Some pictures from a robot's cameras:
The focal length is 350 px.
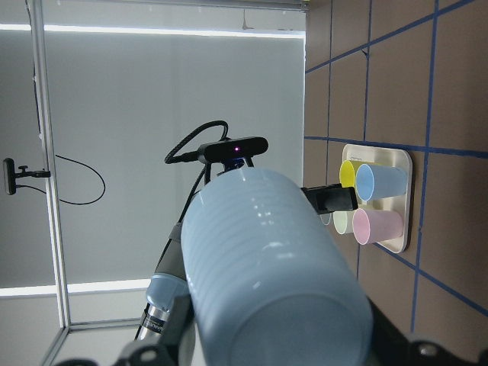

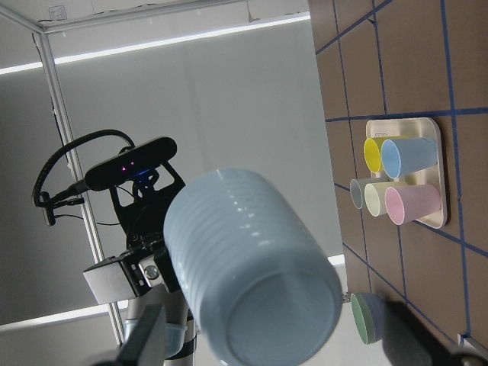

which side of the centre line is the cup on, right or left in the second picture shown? right
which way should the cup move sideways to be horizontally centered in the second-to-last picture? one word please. left
